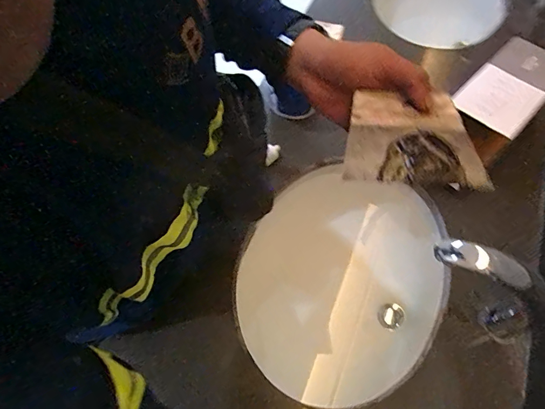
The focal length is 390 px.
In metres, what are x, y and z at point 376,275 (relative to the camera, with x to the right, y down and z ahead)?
(0.215, 0.148, 0.797)

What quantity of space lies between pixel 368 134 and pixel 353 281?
21.37 inches

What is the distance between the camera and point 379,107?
0.33 metres

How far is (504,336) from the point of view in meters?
0.57

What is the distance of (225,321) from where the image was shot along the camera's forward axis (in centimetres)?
58.6

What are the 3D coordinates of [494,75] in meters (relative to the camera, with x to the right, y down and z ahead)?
(0.407, -0.237, 0.707)

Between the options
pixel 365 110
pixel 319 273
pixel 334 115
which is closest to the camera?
pixel 365 110

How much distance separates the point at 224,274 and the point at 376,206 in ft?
1.28

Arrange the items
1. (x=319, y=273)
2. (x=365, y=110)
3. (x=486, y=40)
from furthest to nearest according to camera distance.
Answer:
(x=486, y=40) → (x=319, y=273) → (x=365, y=110)

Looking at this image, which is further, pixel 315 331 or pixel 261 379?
pixel 315 331

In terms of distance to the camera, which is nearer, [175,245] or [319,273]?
[175,245]

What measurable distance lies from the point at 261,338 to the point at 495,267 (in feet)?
1.27

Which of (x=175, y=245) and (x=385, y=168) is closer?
(x=385, y=168)

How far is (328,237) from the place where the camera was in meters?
0.83

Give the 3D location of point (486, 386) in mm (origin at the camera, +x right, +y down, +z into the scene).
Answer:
(307, 261, 553)

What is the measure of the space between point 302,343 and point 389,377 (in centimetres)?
16.5

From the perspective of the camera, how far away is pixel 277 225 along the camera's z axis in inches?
32.52

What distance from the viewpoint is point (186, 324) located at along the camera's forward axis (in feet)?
1.80

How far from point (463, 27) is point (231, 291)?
104.3 cm

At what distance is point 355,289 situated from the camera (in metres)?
0.80

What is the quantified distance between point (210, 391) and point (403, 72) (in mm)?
447

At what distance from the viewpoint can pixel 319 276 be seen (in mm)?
787

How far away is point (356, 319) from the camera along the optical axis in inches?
30.10
